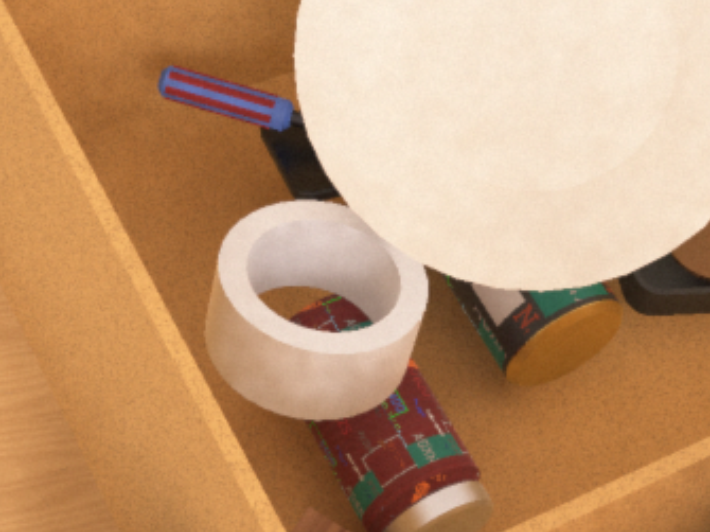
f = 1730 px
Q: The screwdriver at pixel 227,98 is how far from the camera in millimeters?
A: 941 mm
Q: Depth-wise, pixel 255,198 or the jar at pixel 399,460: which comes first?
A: the jar at pixel 399,460
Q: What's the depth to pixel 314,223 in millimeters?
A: 867 mm
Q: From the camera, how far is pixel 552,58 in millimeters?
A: 875 mm
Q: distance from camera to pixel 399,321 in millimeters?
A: 826 mm
